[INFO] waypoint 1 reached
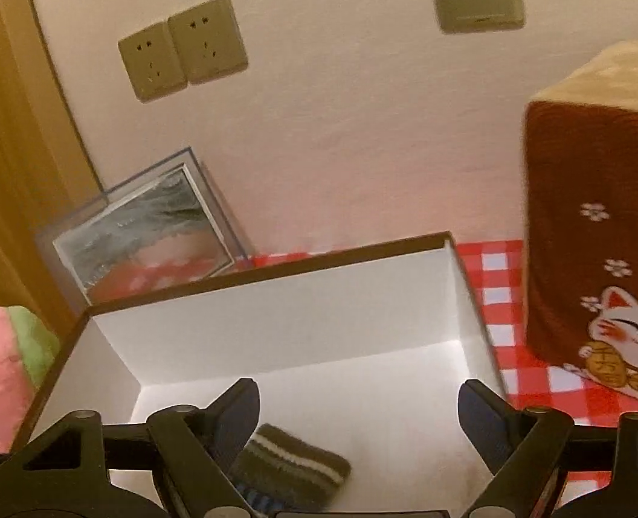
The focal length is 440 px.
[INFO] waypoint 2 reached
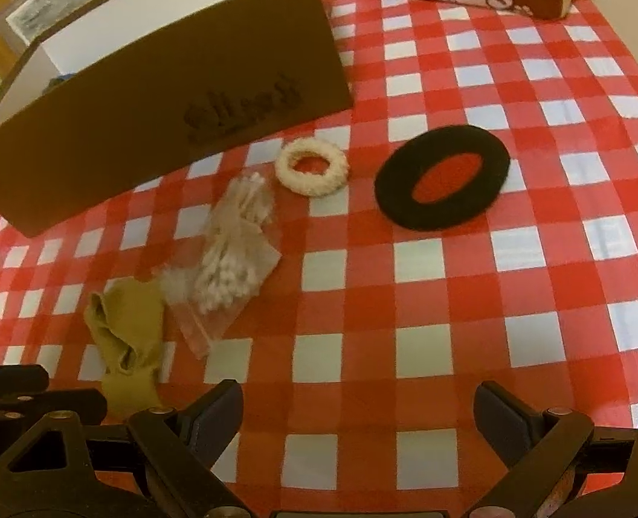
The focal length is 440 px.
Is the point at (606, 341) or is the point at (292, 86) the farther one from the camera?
The point at (292, 86).
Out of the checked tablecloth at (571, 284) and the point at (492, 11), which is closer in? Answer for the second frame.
The checked tablecloth at (571, 284).
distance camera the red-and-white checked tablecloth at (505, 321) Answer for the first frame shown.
0.392 m.
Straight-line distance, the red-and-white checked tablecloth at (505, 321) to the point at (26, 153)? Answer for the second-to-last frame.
0.614 m.
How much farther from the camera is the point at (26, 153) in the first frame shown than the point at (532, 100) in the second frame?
0.219 m.
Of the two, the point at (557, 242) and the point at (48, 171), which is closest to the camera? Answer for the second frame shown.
The point at (557, 242).
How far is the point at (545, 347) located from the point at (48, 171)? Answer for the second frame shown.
0.384 m.
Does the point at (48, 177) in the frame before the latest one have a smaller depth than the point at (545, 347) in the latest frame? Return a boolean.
False
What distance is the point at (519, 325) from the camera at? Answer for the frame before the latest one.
0.383 m.
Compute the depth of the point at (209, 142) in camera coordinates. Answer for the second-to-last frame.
0.545 m.
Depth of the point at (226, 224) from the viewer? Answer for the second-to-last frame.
0.557 m.
